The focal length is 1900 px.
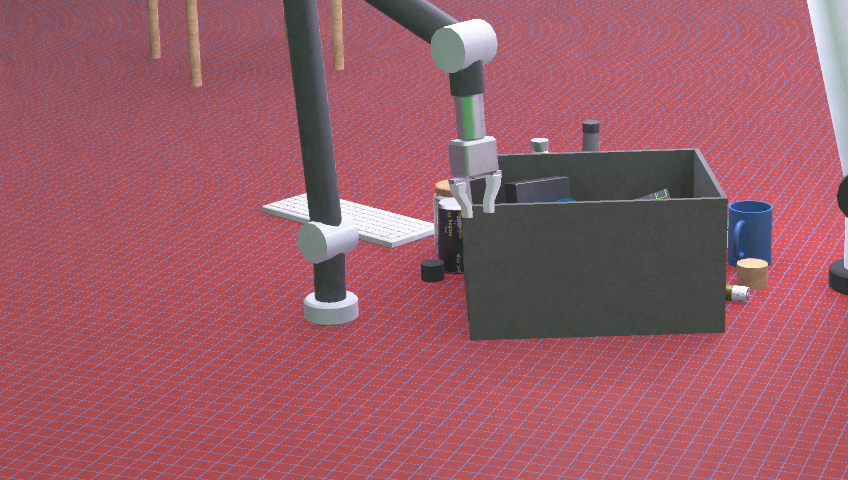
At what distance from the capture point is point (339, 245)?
3036mm

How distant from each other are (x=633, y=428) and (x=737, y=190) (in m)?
1.201

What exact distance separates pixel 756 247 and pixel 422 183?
0.827m

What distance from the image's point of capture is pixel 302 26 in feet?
9.694

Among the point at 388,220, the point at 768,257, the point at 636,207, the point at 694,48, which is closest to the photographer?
the point at 636,207

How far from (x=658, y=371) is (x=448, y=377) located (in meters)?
0.314

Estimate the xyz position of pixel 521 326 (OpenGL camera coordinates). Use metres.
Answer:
(0.153, -0.135, -2.979)

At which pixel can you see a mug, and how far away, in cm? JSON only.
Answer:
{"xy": [749, 231], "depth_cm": 325.8}

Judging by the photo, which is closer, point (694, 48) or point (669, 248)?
point (669, 248)

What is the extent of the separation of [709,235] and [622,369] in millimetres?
262

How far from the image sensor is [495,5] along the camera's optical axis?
5.665 metres

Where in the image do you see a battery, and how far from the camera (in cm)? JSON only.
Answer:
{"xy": [737, 293], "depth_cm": 310.8}

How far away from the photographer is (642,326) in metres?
2.982

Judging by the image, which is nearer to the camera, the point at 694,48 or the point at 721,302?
the point at 721,302

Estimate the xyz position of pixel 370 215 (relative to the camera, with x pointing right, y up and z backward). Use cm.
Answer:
(-10.1, 4.6, -359.1)

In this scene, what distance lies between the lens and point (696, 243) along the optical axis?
2.941 m

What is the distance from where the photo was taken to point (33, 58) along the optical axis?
16.795ft

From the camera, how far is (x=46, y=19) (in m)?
5.649

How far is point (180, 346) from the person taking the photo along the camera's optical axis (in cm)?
299.5
